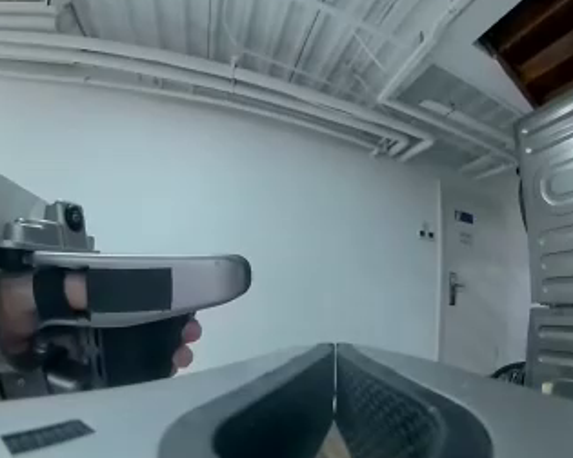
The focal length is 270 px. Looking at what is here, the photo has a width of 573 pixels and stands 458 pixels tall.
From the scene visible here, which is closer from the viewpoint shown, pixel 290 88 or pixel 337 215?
pixel 290 88

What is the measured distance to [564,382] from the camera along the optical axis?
22.58 inches

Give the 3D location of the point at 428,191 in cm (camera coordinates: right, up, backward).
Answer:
(137.6, 35.7, -243.2)

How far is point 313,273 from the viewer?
2.060 metres

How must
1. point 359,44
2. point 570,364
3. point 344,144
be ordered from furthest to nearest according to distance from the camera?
point 344,144 > point 359,44 > point 570,364

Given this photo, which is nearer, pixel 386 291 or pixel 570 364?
pixel 570 364

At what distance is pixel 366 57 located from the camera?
1.730 metres

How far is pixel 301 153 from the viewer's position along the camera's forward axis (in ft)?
7.292

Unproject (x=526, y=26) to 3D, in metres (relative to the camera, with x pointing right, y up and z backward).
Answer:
(1.299, 1.149, -0.938)

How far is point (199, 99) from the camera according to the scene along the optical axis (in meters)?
1.994

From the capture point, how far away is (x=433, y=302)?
7.266ft

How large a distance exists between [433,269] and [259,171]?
1768 millimetres

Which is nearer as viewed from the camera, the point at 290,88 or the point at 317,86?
the point at 290,88

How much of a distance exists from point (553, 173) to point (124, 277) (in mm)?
1244

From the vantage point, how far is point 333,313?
2.034 m

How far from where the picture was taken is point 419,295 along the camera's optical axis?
2201 millimetres

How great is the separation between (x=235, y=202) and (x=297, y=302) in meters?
0.857

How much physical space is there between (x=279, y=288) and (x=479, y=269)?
2.047 meters

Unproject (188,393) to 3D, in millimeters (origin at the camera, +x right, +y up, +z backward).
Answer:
(-29, -46, -72)

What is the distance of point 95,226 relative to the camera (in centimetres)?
181.1

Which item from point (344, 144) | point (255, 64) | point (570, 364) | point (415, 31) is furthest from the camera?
point (344, 144)

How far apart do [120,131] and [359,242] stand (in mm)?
2062

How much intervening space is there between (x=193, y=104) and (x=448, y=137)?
2.330 metres
